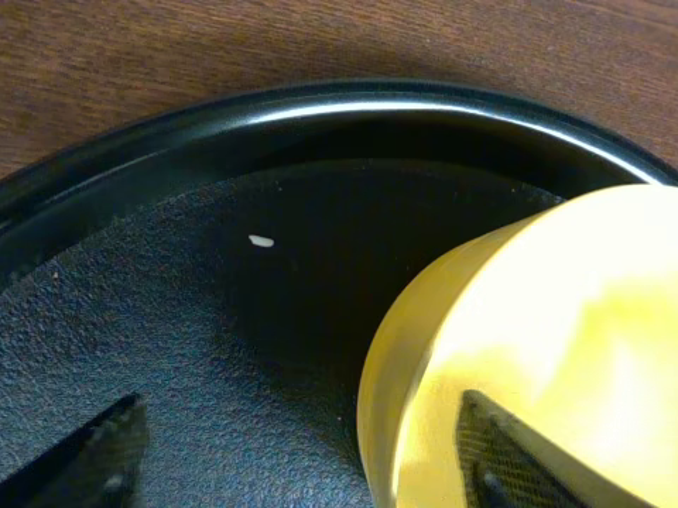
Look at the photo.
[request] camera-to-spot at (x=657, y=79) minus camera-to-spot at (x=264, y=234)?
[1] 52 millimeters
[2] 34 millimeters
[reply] 1
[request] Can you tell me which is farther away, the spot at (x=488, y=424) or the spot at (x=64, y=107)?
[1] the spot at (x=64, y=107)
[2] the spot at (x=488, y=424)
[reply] 1
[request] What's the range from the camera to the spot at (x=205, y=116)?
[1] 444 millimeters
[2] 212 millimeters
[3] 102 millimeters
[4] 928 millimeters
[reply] 3
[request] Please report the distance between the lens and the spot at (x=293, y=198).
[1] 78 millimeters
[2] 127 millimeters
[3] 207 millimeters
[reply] 2
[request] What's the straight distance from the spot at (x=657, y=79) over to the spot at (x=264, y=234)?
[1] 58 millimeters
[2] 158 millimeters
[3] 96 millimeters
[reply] 2
